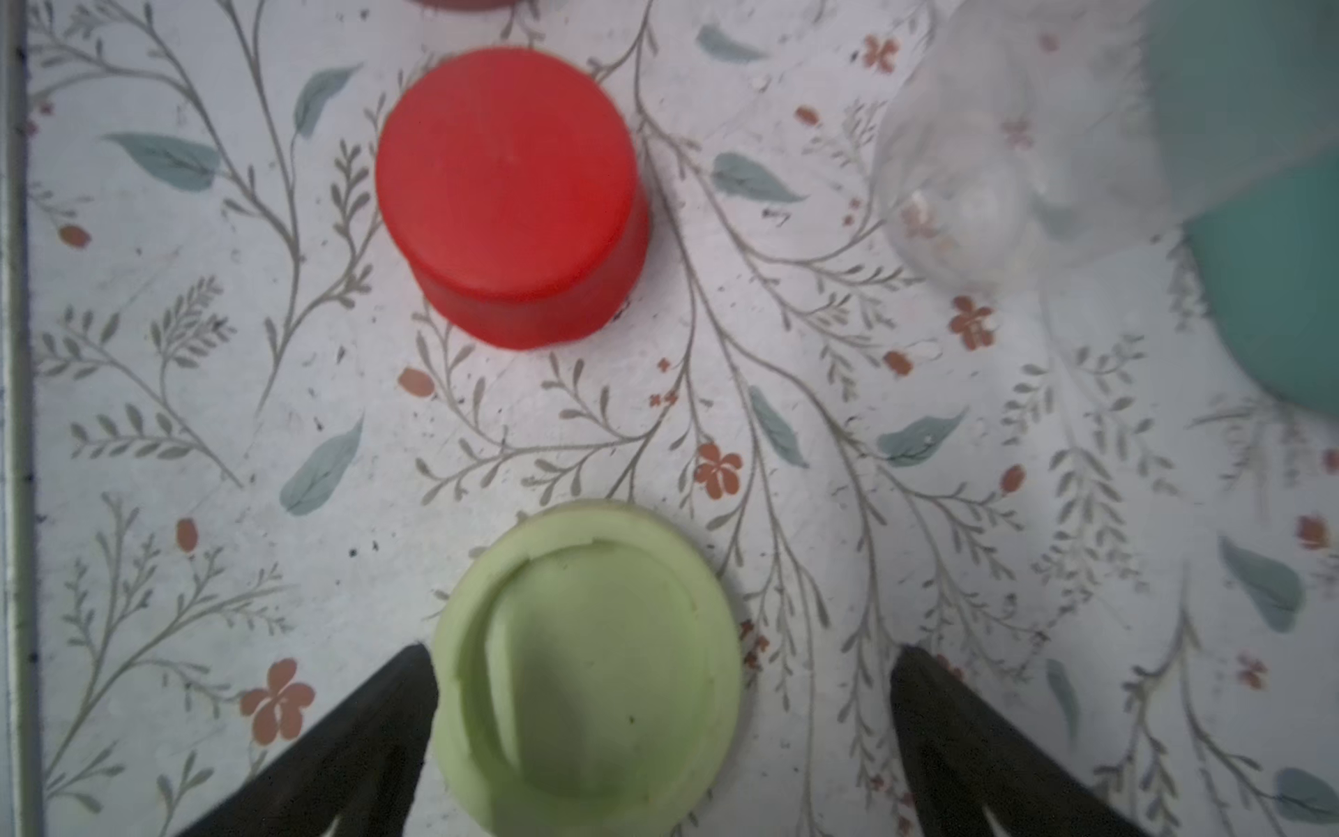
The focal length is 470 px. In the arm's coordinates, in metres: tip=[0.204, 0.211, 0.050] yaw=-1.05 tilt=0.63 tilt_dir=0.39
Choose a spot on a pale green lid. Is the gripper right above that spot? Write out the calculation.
Pale green lid: at (591, 665)
Spot straight below the gripper: (653, 624)
Error right in the image ≈ -0.017 m
Error up in the image ≈ -0.010 m
Image right, in the arm's axes = (cos(yaw), sin(yaw)) = (cos(-1.05), sin(-1.05)) = (0.498, -0.867)
Image up, in the arm's axes = (-sin(yaw), cos(yaw)) = (0.867, 0.498)
Move = error right * image right + error up * image up = -0.017 * (0.498, -0.867) + (-0.010) * (0.867, 0.498) = (-0.017, 0.010) m
New position = tip + move = (0.204, 0.211) + (-0.017, 0.010) = (0.187, 0.221) m
Distance to move = sqrt((-0.017)^2 + 0.010^2) = 0.01972 m
Lined up (within 0.02 m)? 0.01972 < 0.02, so yes
